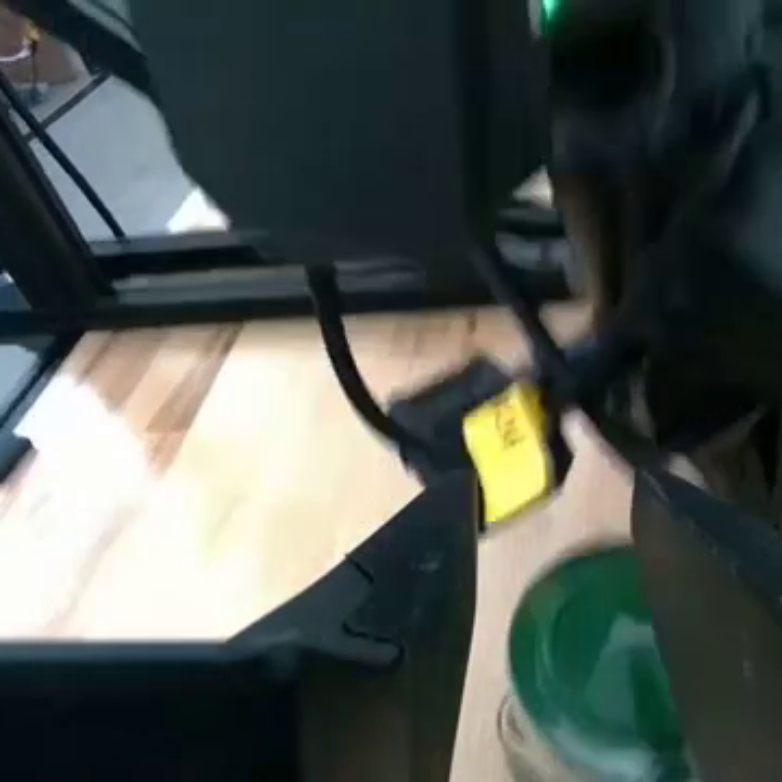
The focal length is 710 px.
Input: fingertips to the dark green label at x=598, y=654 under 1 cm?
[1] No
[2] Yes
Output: 1
